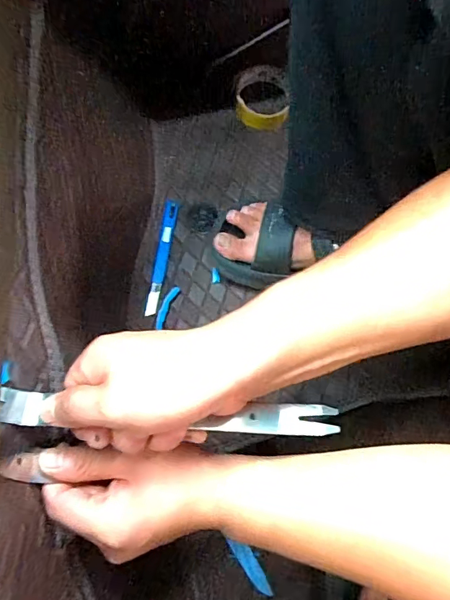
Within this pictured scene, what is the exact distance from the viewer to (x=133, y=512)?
28.7 centimetres

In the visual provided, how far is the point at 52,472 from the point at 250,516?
13.6 centimetres

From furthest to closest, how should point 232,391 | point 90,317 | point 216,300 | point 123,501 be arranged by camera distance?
point 216,300, point 90,317, point 123,501, point 232,391

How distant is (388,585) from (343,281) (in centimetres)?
18.4

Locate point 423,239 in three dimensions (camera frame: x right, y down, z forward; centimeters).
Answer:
(11.7, -3.6, 26.1)

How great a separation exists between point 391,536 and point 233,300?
35.0 cm

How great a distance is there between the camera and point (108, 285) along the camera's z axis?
1.785ft

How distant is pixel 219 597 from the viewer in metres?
0.523

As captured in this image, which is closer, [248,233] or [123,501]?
[123,501]

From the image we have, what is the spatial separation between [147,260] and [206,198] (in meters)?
0.119

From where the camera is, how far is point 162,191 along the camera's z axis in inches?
22.86

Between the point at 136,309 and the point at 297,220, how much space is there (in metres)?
0.223

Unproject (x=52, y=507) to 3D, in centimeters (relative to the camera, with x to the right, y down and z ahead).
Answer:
(-11.3, 13.7, 29.1)

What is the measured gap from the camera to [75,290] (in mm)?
527

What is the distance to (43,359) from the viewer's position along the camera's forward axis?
0.319 m

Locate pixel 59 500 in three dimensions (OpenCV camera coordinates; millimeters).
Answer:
(-109, 132, 291)

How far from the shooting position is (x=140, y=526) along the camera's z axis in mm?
287

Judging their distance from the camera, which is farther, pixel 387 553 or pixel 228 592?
pixel 228 592

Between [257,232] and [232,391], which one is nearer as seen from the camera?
[232,391]

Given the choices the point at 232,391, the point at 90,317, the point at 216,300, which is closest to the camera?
the point at 232,391

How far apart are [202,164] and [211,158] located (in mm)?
16

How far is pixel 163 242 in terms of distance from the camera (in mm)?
579

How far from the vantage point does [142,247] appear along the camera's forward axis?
0.569 meters
